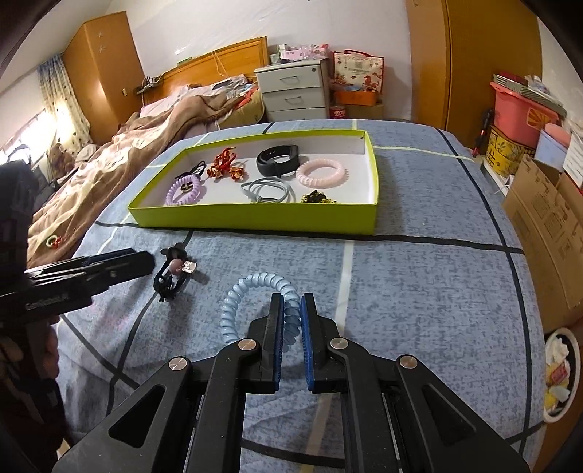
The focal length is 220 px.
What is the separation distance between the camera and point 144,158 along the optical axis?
2.101 feet

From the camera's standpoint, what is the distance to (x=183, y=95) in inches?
53.76

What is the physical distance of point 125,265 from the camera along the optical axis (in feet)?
0.419

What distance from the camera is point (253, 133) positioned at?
36.6 centimetres

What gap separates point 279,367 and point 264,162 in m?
0.225

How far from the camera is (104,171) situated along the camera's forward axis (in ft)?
2.105

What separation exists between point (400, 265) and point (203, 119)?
3.167 ft

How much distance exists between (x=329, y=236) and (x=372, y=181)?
70 mm

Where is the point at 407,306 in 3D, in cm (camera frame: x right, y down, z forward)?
(7.8, 4.1, 13.0)

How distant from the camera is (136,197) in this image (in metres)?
0.234

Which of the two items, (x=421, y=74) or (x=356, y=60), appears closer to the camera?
(x=421, y=74)

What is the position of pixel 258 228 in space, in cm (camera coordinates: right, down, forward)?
(-2.8, -1.4, 19.5)

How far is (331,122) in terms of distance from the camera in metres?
0.343

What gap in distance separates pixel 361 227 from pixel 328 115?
4.400 feet

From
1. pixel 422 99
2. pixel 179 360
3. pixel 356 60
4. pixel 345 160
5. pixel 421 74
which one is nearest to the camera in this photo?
pixel 179 360

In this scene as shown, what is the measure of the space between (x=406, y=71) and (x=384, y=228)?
5.639 ft

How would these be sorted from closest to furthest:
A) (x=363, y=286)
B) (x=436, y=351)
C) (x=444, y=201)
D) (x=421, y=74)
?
(x=436, y=351), (x=363, y=286), (x=444, y=201), (x=421, y=74)

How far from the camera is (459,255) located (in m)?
0.143

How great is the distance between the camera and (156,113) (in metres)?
1.385

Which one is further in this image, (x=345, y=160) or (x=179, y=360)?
(x=345, y=160)

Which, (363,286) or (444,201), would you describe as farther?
(444,201)

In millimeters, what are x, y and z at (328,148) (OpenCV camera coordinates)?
(50, -124, 269)

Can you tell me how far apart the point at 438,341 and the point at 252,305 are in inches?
5.05
